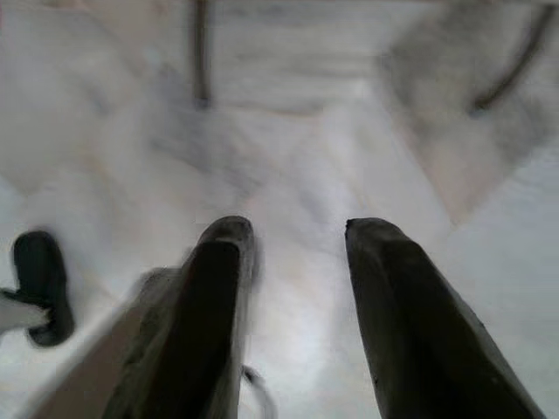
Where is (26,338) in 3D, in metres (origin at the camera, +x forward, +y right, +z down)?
(0.625, -0.446, 0.238)

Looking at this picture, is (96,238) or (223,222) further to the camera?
(96,238)

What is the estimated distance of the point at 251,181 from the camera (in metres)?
0.623

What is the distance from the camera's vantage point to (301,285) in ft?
2.110

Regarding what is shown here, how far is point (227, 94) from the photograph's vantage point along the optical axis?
60.6 centimetres

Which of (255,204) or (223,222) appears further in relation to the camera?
(255,204)

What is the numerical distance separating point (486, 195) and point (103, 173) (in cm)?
69.4

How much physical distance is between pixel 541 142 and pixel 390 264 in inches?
29.98

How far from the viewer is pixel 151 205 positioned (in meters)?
0.617

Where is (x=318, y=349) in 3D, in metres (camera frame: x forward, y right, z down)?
(0.653, 0.079, 0.270)

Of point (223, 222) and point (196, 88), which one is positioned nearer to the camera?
point (223, 222)

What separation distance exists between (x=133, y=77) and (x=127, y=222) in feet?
0.818

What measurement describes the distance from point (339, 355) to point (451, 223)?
1.069ft

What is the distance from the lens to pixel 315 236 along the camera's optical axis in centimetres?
63.9

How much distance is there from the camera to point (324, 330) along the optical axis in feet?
2.135

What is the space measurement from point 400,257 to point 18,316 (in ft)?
2.137

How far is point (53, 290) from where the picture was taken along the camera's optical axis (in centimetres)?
59.8

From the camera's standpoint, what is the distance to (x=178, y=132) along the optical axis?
1.978 ft

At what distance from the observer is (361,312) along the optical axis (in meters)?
0.084

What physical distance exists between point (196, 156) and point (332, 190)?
0.812 feet

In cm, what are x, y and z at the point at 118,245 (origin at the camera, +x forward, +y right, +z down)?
(61.9, -28.0, 7.1)
